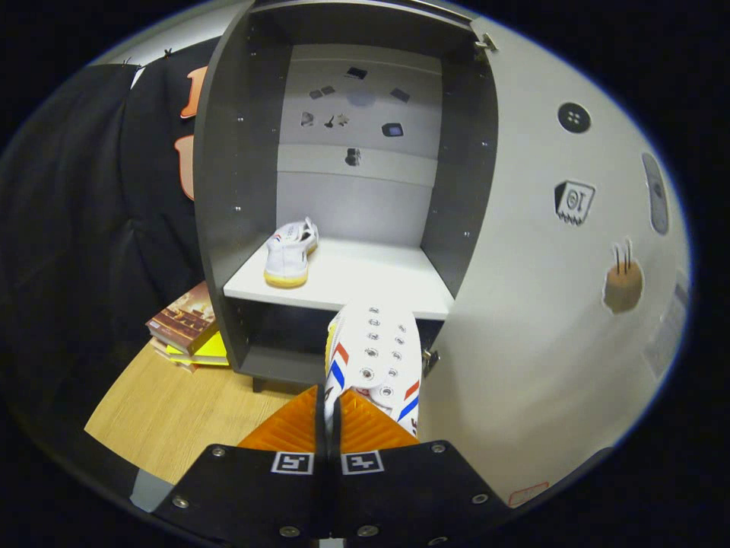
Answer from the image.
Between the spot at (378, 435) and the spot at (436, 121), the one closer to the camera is the spot at (378, 435).
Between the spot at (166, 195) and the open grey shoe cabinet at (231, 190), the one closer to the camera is the open grey shoe cabinet at (231, 190).
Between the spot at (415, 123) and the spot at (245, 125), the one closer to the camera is the spot at (245, 125).
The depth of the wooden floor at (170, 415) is 34 centimeters.
